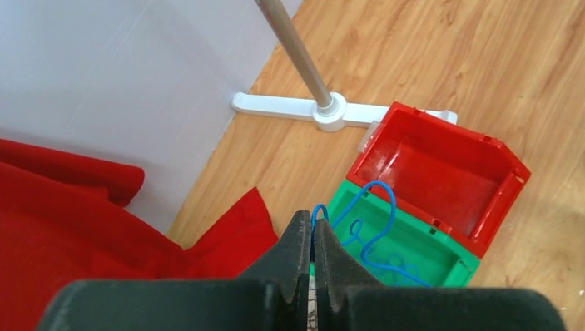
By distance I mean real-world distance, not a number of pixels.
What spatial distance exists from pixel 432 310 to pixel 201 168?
0.64 m

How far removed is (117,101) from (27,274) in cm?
24.5

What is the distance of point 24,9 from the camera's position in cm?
38.3

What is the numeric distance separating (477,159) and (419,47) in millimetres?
220

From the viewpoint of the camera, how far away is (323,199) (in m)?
0.54

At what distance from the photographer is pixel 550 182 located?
0.42 metres

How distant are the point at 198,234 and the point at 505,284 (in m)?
0.46

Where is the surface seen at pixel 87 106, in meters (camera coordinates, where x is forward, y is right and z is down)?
(0.461, -0.252, -0.073)

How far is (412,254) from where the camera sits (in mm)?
452

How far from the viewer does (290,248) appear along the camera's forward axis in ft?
0.34

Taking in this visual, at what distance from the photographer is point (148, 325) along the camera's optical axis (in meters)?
0.03

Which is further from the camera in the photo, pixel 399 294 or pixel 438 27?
pixel 438 27

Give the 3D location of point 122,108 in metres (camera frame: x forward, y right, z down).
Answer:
(0.498, -0.227, -0.076)

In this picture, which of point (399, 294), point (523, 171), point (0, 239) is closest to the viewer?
point (399, 294)

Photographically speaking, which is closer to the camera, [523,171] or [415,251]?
[523,171]

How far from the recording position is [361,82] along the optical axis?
0.58 m

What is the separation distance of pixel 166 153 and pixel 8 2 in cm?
26.2

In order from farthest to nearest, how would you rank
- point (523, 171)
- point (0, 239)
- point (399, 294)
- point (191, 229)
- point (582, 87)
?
point (191, 229), point (582, 87), point (523, 171), point (0, 239), point (399, 294)

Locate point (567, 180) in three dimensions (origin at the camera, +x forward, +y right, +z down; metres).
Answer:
(0.409, 0.333, 0.018)

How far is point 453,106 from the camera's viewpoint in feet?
1.64

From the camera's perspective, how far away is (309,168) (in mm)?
563

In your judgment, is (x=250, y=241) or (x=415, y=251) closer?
(x=415, y=251)

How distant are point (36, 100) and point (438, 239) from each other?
1.543ft
